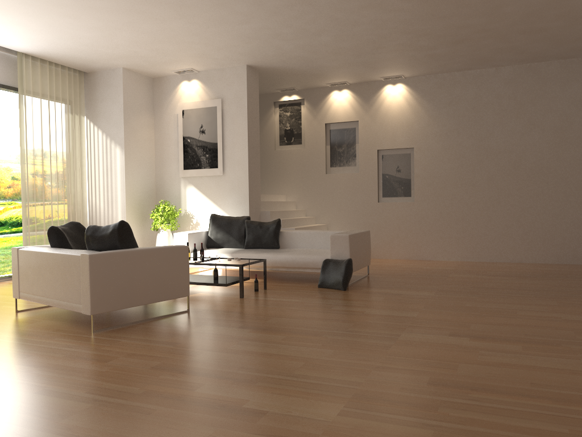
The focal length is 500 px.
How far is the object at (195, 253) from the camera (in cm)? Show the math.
Opposite edges: (194, 243), (195, 261)
True size ≈ 24.9 cm
Apparent size = √((195 − 194)² + (261 − 243)²) = 18 px
Depth = focal length × true size / apparent size = 500 × 24.9 / 18 = 691.7 cm
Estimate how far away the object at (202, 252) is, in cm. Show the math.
Opposite edges: (201, 242), (202, 261)
True size ≈ 26.3 cm
Apparent size = √((202 − 201)² + (261 − 242)²) = 19 px
Depth = focal length × true size / apparent size = 500 × 26.3 / 19 = 692.1 cm
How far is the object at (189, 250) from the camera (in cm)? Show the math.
Opposite edges: (187, 241), (190, 260)
True size ≈ 25.6 cm
Apparent size = √((190 − 187)² + (260 − 241)²) = 19 px
Depth = focal length × true size / apparent size = 500 × 25.6 / 19 = 673.7 cm
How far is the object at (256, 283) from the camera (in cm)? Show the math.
Opposite edges: (256, 274), (256, 291)
True size ≈ 24.0 cm
Apparent size = 291 − 274 = 17 px
Depth = focal length × true size / apparent size = 500 × 24.0 / 17 = 705.9 cm
